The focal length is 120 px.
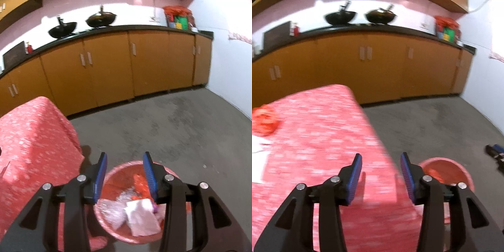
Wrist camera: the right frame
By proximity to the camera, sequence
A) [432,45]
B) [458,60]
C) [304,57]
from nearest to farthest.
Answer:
[304,57]
[432,45]
[458,60]

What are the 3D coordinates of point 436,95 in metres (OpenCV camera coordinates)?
(0.805, -0.432, 1.472)

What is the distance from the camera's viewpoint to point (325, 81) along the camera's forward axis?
852 mm

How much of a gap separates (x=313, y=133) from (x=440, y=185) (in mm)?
237

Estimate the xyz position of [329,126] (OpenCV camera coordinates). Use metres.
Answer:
(-0.101, 0.001, 0.238)

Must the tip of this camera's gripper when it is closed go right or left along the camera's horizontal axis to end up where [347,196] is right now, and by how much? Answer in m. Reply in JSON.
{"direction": "left", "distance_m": 0.024}

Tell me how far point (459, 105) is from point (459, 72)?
1.499ft

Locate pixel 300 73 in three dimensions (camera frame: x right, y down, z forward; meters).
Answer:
(-0.607, -0.405, 0.722)

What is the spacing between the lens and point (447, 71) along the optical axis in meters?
1.142

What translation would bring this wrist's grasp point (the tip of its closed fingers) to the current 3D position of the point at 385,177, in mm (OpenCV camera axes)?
(7, 40, 33)

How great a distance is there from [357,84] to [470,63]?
1.572 metres

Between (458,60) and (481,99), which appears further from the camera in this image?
(481,99)

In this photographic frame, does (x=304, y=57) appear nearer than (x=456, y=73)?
Yes

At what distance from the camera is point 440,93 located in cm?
135.6

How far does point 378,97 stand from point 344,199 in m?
1.116

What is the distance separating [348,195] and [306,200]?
0.097 feet

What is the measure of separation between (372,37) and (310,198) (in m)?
0.991

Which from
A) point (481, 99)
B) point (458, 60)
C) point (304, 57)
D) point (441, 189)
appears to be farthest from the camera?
point (481, 99)

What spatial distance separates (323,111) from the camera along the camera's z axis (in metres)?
0.277

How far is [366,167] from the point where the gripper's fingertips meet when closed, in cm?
5.6

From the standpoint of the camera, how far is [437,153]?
0.781 meters

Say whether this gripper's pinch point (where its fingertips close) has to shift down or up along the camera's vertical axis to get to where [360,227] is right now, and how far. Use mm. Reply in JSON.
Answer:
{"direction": "down", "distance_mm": 88}

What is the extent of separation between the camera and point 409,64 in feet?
3.214

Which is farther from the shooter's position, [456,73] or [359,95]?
[456,73]

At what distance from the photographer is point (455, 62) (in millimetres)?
1076

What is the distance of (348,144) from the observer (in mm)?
206

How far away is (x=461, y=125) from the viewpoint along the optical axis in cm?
101.6
